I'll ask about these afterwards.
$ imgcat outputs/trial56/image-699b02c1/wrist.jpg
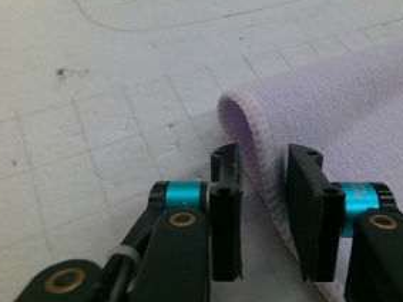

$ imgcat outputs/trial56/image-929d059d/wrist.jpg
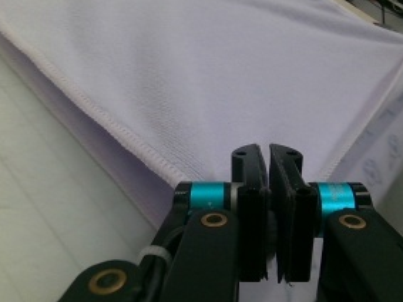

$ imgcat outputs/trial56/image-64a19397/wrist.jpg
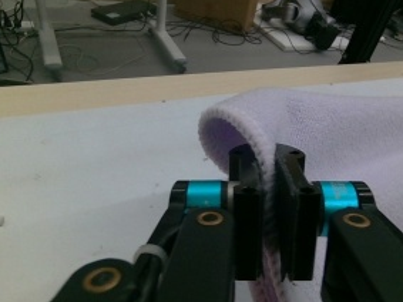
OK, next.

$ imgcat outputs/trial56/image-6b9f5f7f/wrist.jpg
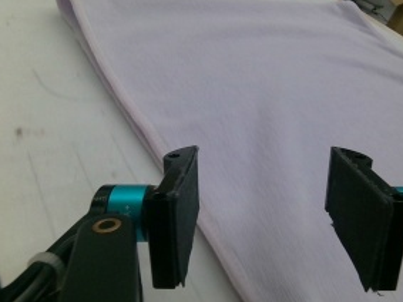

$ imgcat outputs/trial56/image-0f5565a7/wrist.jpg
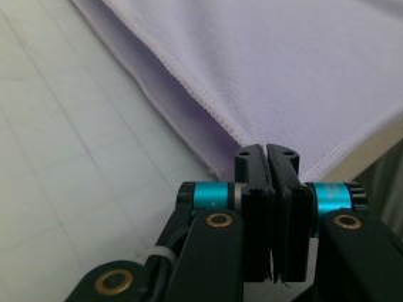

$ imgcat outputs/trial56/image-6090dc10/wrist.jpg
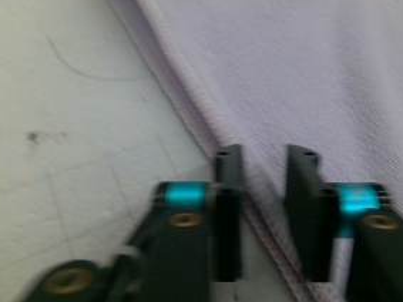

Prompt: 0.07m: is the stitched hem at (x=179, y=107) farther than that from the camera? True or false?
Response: True

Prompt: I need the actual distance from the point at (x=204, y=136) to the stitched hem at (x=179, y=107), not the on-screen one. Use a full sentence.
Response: The estimated distance from the stitched hem at (x=179, y=107) to the point at (x=204, y=136) is 0.019m.

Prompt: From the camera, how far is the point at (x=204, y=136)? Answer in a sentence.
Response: The distance between the camera and the point at (x=204, y=136) comes out to 0.122m.

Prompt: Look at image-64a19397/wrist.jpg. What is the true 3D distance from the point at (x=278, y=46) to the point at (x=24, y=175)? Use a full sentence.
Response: The estimated distance from the point at (x=24, y=175) to the point at (x=278, y=46) is 2.130m.

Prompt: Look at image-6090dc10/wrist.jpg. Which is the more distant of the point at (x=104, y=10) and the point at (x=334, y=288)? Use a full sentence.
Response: For the point at (x=104, y=10) versus the point at (x=334, y=288), the deeper object is the point at (x=104, y=10).

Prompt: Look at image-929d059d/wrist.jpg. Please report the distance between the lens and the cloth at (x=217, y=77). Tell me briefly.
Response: The scene depth at the cloth at (x=217, y=77) is 0.245m.

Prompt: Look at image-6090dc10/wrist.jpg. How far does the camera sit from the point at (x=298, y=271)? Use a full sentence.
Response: Seen from the camera, the point at (x=298, y=271) lies at a depth of 0.090m.

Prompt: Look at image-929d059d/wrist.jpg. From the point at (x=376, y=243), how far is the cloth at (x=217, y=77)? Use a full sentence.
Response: The distance of the point at (x=376, y=243) from the cloth at (x=217, y=77) is about 0.201m.

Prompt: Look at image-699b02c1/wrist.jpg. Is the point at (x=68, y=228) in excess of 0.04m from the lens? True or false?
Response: True

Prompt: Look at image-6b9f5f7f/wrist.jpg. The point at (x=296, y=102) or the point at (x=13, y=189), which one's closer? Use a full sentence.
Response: Between the point at (x=13, y=189) and the point at (x=296, y=102), the one more in the foreground is the point at (x=13, y=189).

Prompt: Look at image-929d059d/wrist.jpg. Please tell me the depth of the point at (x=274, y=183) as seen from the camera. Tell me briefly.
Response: The point at (x=274, y=183) lies at roughly 0.091m from the camera.

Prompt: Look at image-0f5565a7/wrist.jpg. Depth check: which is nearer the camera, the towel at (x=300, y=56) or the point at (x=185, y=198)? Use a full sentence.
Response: Of the towel at (x=300, y=56) and the point at (x=185, y=198), the shallower in depth is the point at (x=185, y=198).

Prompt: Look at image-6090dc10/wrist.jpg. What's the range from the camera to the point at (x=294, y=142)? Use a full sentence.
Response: Relative to the camera, the point at (x=294, y=142) sits at a depth of 0.114m.

